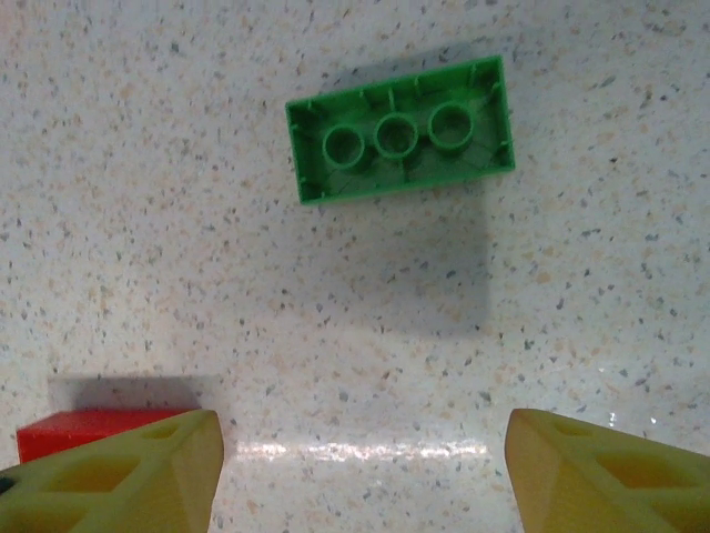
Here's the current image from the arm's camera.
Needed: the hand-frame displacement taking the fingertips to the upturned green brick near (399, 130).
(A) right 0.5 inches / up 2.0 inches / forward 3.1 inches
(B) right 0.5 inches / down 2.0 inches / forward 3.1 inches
A
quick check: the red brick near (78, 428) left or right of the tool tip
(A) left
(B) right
A
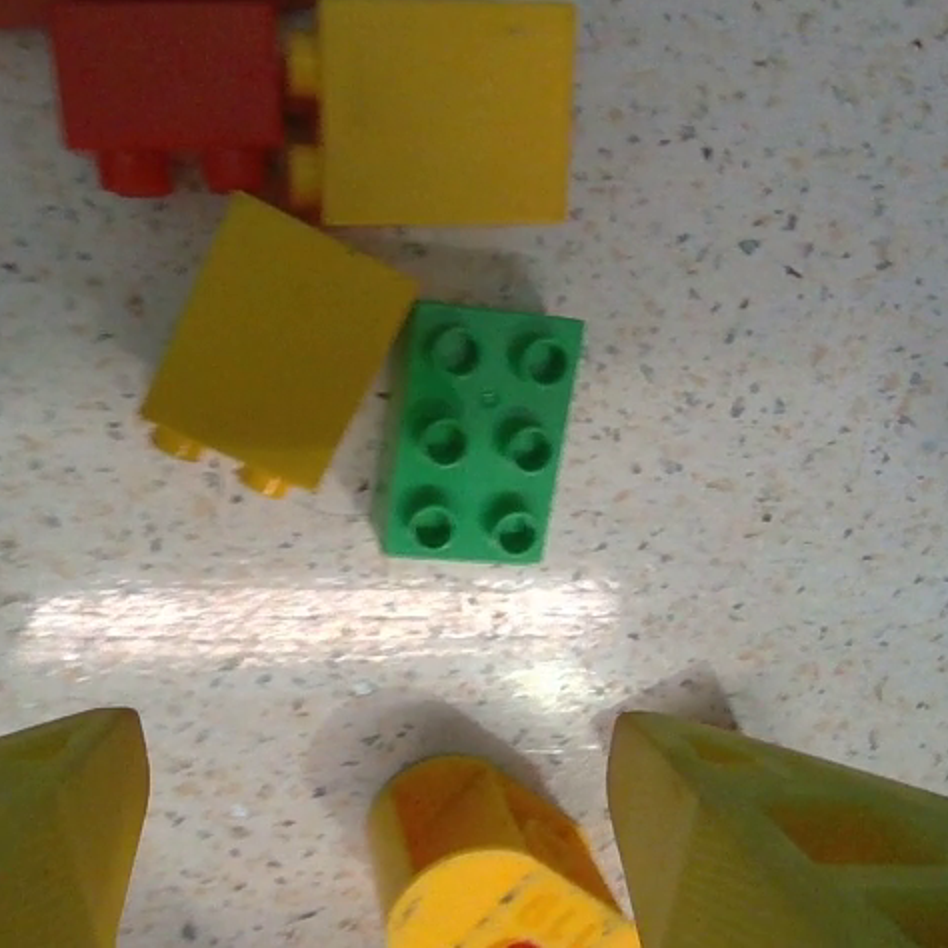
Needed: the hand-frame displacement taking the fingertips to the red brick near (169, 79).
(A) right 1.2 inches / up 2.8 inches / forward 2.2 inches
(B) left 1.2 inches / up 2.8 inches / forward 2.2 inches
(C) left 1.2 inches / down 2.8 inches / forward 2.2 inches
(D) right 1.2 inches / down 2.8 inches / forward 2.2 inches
B
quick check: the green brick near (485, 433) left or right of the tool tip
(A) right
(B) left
A
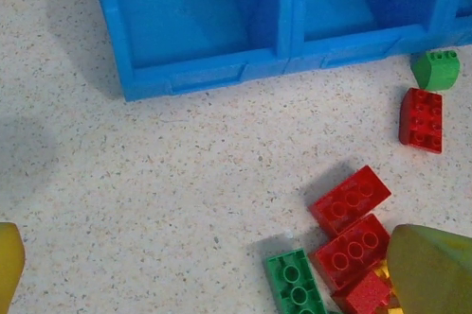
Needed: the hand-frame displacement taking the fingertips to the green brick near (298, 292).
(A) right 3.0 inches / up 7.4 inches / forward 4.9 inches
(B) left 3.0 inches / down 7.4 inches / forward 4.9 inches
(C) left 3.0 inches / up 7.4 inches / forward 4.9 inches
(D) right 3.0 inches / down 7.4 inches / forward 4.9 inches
D
